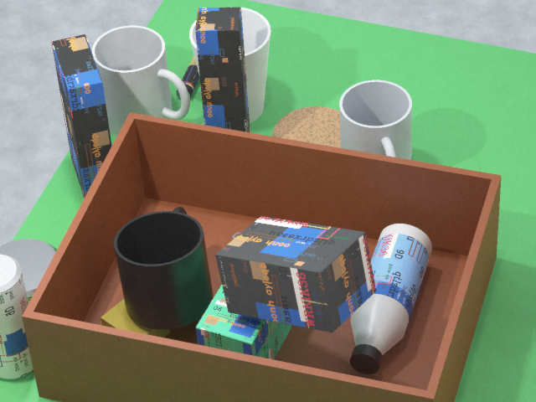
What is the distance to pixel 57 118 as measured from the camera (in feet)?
11.418

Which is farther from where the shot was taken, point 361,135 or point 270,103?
point 270,103

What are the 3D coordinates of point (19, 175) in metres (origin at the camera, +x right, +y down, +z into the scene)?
(-0.465, -0.048, 3.370)

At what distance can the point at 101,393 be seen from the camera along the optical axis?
1759mm

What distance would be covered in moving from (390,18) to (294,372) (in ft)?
6.830

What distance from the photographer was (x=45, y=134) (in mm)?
3449

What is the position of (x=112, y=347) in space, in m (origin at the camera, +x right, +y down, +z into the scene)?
(-0.147, 0.138, 1.703)

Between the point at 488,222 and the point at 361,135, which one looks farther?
the point at 361,135

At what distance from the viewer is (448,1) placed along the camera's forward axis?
3682 mm

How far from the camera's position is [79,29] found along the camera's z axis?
3673 mm

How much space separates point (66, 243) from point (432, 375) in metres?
0.394

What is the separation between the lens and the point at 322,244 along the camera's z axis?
1.691m

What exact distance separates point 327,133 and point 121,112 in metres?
0.235

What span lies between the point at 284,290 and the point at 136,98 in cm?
42.3

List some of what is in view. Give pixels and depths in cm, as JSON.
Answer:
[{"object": "box", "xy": [222, 68], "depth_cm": 192.2}, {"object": "mug", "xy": [167, 283], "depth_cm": 176.7}]

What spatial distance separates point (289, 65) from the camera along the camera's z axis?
2.142 m

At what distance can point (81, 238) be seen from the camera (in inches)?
71.31

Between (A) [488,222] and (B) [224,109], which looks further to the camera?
(B) [224,109]
